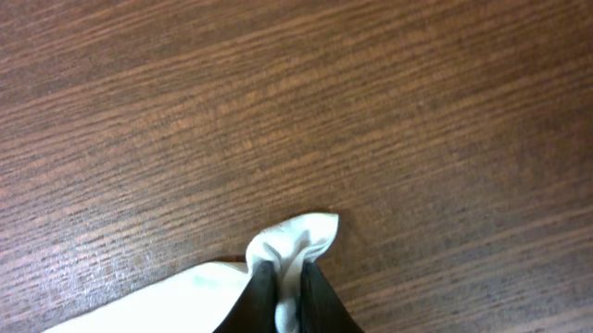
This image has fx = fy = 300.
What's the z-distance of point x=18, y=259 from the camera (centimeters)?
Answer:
10.8 cm.
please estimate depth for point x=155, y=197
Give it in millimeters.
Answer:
107 mm.
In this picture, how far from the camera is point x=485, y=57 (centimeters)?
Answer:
10.4 cm.
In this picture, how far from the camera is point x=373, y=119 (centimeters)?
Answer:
10.5 cm.
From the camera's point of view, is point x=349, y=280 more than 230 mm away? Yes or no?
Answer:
No.
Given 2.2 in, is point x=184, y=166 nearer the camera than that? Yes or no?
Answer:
No.
